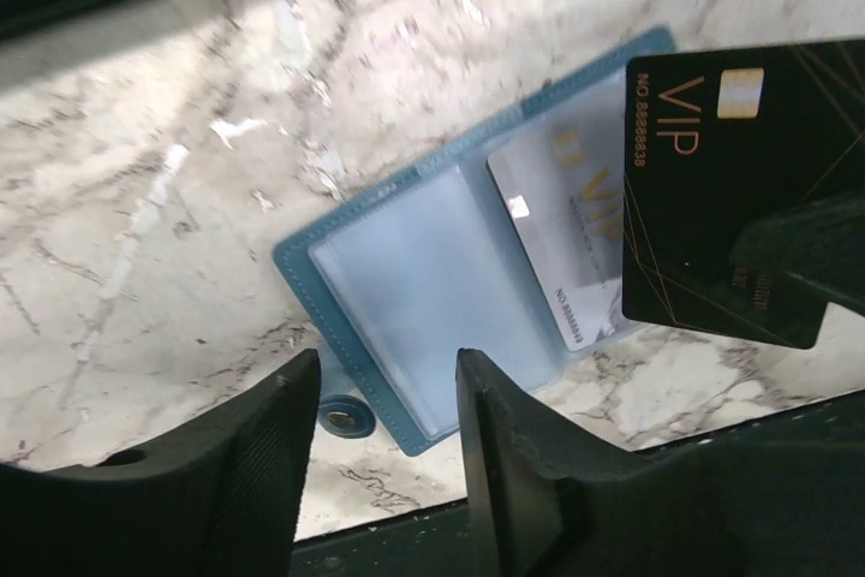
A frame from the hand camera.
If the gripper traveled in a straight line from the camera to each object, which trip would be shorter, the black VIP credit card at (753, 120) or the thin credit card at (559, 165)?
The black VIP credit card

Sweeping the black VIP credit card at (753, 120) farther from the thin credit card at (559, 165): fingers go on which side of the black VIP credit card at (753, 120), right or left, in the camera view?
Left

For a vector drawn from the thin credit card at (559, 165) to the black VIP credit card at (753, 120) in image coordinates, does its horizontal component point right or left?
Right

